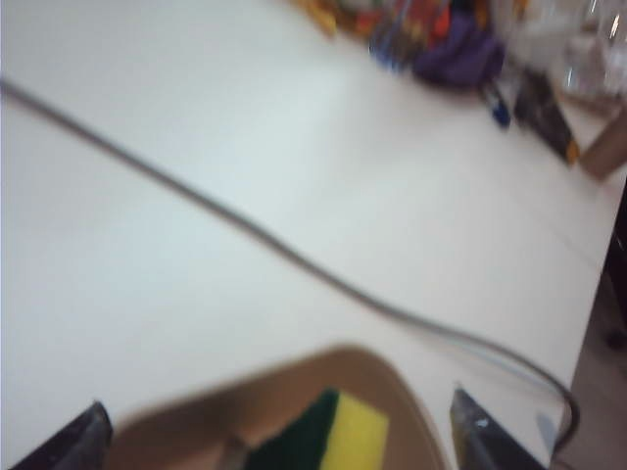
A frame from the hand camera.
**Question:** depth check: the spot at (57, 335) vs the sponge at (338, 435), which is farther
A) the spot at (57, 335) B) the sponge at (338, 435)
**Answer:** A)

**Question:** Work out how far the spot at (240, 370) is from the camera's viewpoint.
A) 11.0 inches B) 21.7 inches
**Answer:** A)

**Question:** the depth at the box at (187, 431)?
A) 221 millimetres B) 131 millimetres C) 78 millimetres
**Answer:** A)

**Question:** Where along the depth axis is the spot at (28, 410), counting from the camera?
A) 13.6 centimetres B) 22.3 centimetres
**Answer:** B)

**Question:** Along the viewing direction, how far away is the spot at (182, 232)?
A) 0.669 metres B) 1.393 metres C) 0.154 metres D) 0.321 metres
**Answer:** D)

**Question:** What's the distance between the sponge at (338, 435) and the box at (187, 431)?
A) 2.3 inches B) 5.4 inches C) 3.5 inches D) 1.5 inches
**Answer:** C)

